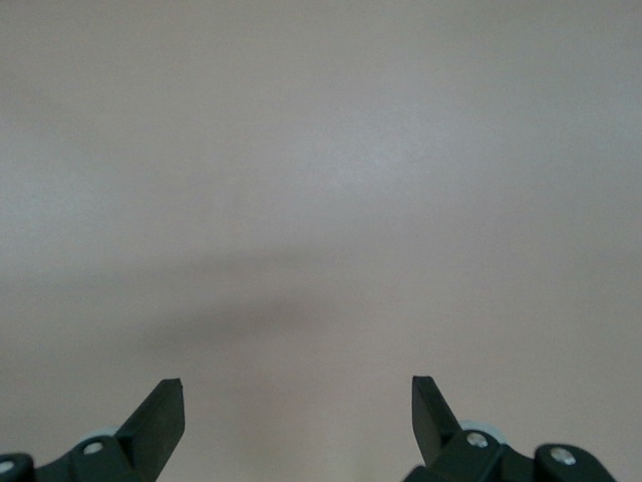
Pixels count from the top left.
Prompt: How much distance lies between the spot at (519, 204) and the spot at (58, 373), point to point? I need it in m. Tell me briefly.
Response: Best guess: 0.81 meters.

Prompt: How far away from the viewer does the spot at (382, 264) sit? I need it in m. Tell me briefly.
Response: Approximately 0.63 meters.

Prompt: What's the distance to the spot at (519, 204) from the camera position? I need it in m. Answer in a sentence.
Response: I'd estimate 0.62 meters.

